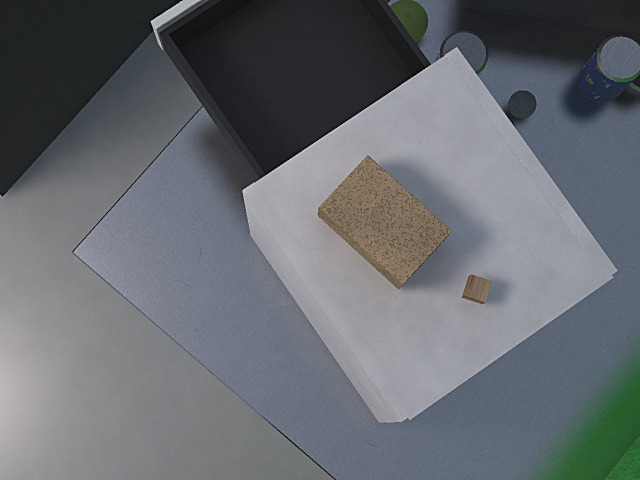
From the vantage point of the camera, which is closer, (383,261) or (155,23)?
(383,261)

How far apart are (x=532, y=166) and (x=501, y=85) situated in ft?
1.34

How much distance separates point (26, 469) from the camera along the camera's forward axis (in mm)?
2479

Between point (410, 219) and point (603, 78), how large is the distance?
0.49m

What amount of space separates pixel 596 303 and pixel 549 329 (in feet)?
0.25

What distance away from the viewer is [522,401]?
72.06 inches

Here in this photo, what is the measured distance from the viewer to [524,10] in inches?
74.02

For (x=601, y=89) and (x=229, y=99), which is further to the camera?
(x=601, y=89)

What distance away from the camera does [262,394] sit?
182.3 centimetres

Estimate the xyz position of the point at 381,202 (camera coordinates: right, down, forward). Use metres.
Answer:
(0.067, -0.041, 1.440)

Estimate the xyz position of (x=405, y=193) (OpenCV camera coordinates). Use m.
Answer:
(0.093, -0.051, 1.442)

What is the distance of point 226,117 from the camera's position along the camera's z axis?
162.2 cm

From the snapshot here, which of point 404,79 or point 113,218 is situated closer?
point 404,79

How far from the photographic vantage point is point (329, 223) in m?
1.47

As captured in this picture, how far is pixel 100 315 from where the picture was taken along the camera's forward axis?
252.3cm

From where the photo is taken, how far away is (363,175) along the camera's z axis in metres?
1.44

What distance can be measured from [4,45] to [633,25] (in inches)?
36.98
